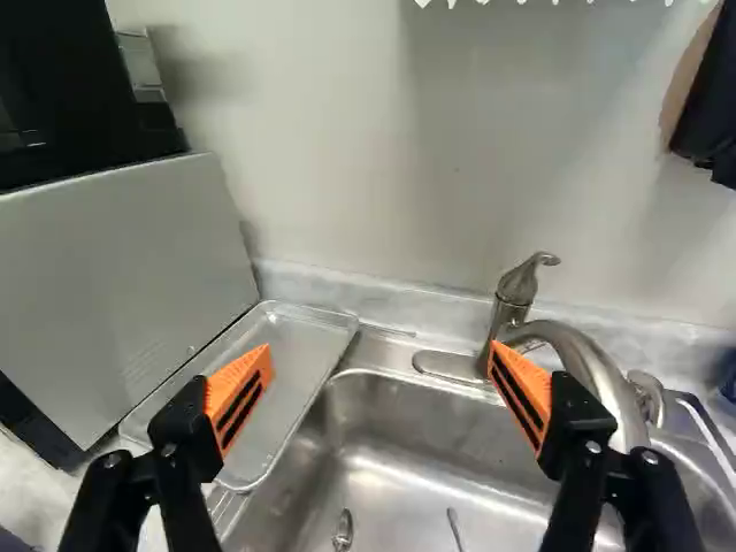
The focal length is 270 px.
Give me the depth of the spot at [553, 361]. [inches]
19
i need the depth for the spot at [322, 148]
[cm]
45
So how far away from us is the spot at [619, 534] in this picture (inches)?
16
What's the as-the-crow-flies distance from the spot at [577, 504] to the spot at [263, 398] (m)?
0.43
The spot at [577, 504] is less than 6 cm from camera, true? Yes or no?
no
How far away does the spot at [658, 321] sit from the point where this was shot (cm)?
43
